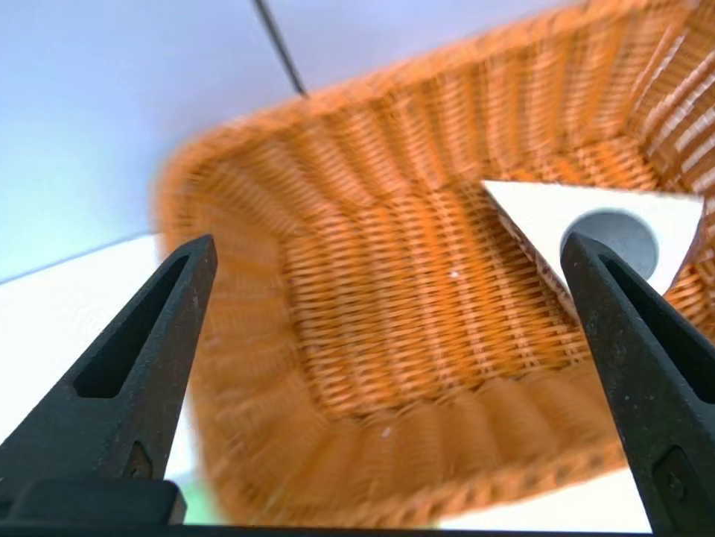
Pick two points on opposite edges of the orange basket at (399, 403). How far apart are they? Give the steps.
Real span ~ 19.9 cm
Edge pixels: (447, 47), (568, 482)
Span in pixels = sqrt((568 - 447)**2 + (482 - 47)**2) = 452 px
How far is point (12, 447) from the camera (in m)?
0.065
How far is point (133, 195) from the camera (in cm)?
29.2
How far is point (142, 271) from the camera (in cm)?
33.9
